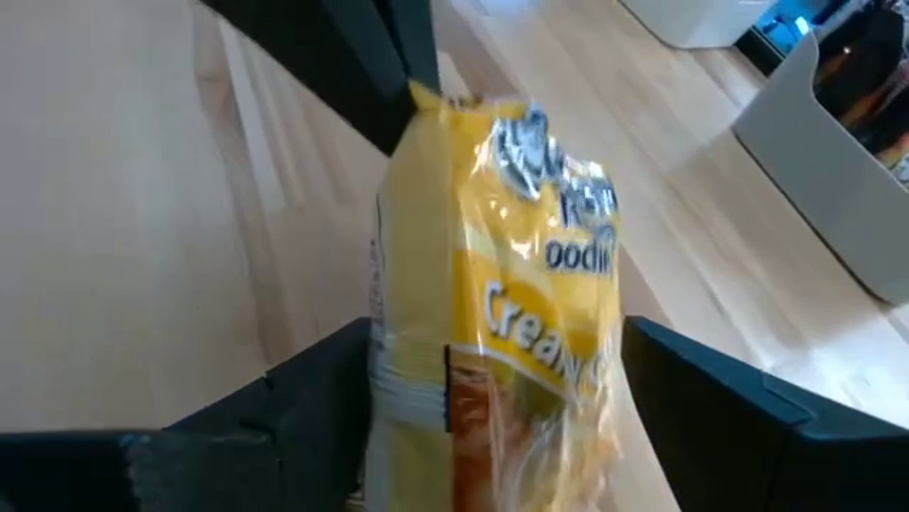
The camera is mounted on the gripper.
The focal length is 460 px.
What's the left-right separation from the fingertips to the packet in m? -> 0.005 meters to the left
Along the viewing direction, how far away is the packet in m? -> approx. 0.081 meters
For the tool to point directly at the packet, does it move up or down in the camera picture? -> up
